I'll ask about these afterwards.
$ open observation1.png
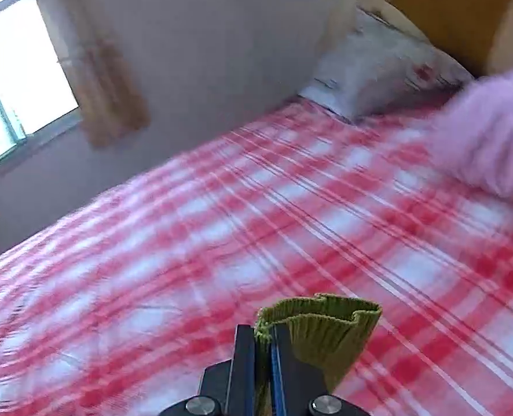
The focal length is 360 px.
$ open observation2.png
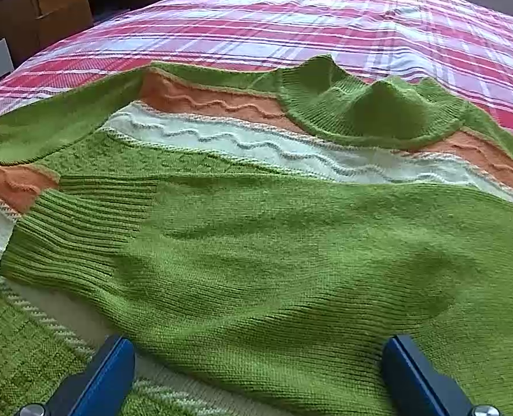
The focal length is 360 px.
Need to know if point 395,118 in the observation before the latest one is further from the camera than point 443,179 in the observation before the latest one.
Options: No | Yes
Yes
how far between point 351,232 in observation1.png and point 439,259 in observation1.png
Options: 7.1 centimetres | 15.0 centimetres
15.0 centimetres
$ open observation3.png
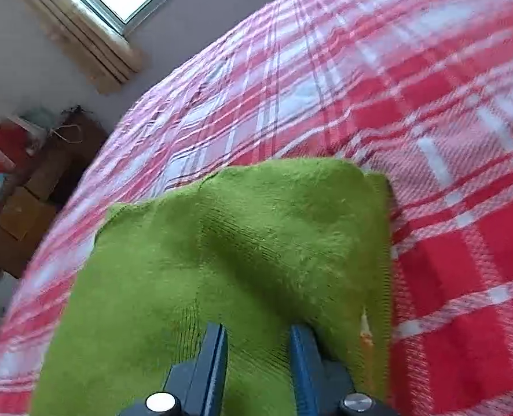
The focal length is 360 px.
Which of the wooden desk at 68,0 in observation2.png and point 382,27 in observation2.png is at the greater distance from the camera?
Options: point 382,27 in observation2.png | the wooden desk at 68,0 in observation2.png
the wooden desk at 68,0 in observation2.png
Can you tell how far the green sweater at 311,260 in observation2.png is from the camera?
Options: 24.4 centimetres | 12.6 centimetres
12.6 centimetres
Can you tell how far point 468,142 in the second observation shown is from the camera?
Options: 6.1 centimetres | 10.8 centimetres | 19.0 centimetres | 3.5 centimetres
19.0 centimetres
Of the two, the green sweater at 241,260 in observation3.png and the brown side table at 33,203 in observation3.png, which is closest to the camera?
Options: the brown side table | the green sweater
the green sweater
